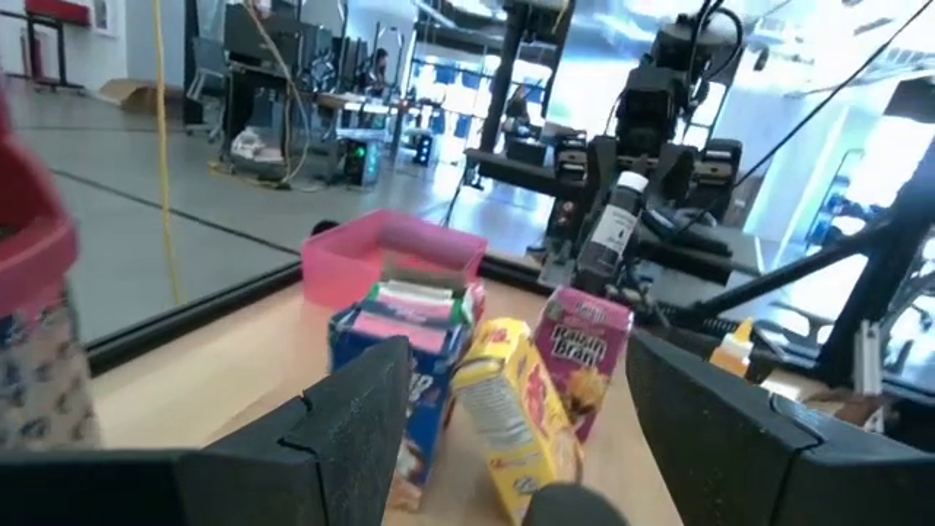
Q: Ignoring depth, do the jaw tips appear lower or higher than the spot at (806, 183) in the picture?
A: Lower.
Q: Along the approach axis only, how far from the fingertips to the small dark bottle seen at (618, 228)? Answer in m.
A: About 0.341 m.
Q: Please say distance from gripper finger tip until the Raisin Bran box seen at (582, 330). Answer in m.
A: About 0.300 m.
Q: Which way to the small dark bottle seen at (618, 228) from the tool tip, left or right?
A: Right.
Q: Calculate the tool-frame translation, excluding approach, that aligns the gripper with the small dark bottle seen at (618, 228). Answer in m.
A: Right: 0.129 m and down: 0.063 m.
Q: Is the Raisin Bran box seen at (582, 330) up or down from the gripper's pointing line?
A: Down.
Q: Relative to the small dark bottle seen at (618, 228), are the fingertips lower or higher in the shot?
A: Lower.
